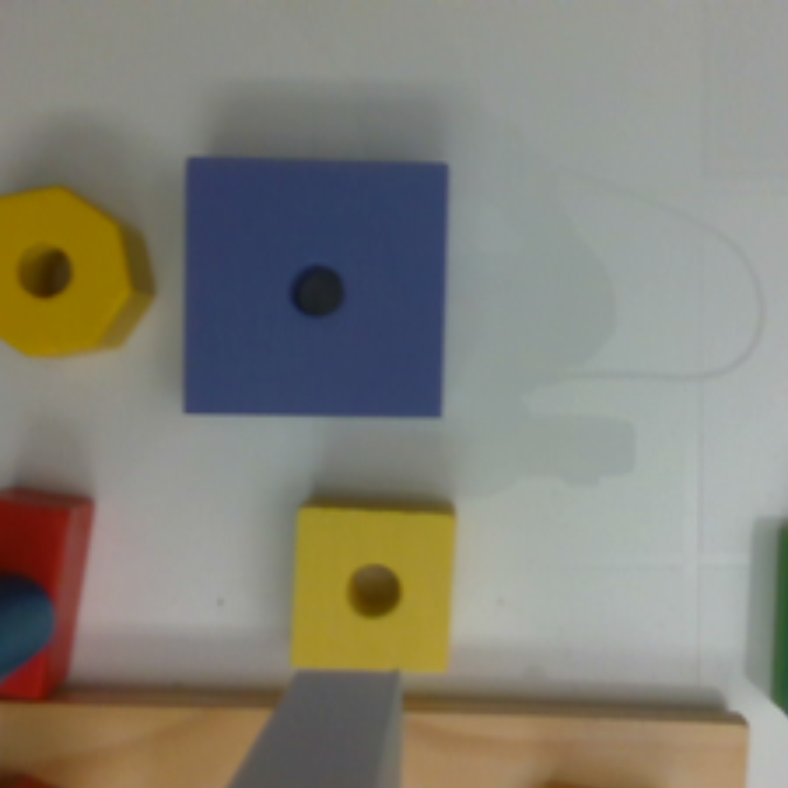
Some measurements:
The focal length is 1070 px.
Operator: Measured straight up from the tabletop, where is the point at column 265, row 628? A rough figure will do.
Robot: Approx. 0 mm.
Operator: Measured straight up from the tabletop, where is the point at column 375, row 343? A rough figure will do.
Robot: Approx. 28 mm.
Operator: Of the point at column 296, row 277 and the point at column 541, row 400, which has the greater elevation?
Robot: The point at column 296, row 277.
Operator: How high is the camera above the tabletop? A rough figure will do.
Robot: Approx. 361 mm.
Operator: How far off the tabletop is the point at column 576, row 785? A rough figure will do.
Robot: Approx. 17 mm.
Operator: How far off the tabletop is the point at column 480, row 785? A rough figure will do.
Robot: Approx. 17 mm.
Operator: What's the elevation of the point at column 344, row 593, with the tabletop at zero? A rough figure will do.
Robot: Approx. 30 mm.
